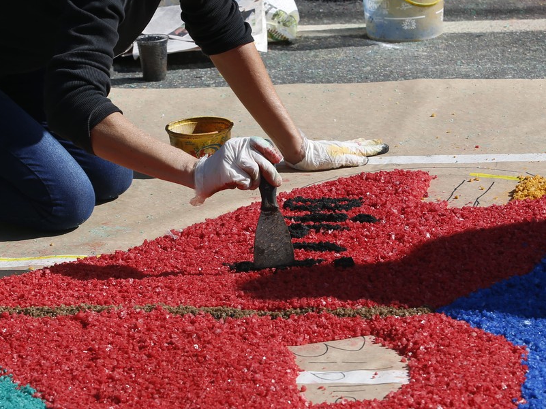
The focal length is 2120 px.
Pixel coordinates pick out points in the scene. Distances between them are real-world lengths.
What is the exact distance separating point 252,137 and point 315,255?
599mm

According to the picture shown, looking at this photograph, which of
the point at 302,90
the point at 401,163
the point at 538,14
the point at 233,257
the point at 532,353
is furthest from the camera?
the point at 538,14

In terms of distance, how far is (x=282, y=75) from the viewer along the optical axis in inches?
319

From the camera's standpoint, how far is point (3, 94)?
225 inches

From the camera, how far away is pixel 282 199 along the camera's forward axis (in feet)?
19.5

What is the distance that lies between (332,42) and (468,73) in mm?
1111

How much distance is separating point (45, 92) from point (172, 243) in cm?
102

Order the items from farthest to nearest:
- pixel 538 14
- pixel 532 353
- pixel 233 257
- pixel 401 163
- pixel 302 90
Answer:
pixel 538 14
pixel 302 90
pixel 401 163
pixel 233 257
pixel 532 353

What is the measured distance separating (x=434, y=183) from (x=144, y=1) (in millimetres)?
1309

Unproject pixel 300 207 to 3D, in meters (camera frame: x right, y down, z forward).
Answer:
(0.08, 0.01, 5.79)

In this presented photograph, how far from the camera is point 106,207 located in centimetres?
618

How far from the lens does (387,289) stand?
4.88 meters

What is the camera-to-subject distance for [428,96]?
731 centimetres

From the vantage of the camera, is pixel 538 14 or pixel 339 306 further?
pixel 538 14

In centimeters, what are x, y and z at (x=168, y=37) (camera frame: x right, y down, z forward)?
(-41, -66, 827)

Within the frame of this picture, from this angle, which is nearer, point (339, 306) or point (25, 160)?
point (339, 306)

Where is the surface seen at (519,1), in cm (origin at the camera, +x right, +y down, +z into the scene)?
(112, -92, 958)

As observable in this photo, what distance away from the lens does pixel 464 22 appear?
917 centimetres

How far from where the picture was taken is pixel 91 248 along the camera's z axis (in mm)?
5666

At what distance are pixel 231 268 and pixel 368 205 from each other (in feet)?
2.31

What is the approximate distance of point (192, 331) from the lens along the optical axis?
4.55m

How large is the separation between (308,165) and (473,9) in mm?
3376

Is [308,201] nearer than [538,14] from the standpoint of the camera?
Yes
